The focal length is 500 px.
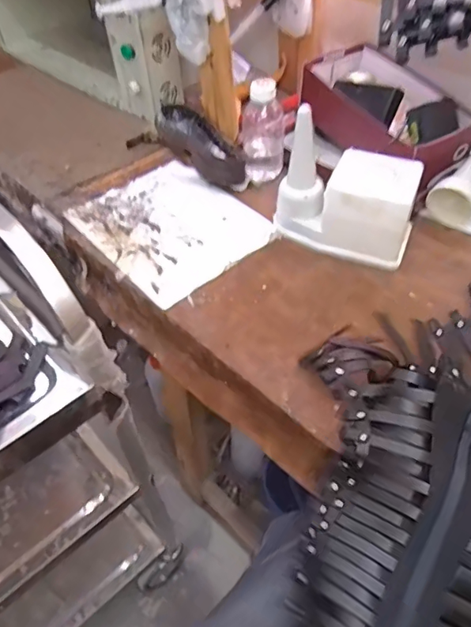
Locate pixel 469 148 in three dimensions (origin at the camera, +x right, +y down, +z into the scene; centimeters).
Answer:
(37.2, -26.2, 79.2)

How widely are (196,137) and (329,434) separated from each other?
0.597 meters

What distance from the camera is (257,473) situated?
118.1 centimetres

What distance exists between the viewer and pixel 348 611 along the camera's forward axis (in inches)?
17.96

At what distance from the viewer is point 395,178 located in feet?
2.154

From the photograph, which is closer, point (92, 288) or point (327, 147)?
point (92, 288)

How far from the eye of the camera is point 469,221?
0.748m

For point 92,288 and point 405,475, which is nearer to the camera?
point 405,475

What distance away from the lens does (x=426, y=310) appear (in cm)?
65.5

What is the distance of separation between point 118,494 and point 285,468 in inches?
11.93

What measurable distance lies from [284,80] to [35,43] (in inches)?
28.32

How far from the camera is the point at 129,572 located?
935 millimetres

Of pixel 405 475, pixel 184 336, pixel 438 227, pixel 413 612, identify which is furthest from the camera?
pixel 438 227

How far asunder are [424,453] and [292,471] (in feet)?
0.533

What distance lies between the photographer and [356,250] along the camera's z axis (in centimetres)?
71.7

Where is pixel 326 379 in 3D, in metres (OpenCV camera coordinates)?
(0.099, 0.071, 0.538)

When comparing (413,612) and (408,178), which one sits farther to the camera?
(408,178)

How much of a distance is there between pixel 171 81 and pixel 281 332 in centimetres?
65.2

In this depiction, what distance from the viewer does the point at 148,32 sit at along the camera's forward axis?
36.06 inches

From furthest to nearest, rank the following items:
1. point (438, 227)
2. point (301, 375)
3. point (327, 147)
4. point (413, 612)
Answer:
1. point (327, 147)
2. point (438, 227)
3. point (301, 375)
4. point (413, 612)

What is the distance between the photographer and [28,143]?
0.972 m

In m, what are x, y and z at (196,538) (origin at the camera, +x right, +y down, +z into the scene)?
(-0.092, 0.530, 1.173)

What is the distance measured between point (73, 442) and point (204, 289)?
1.166ft
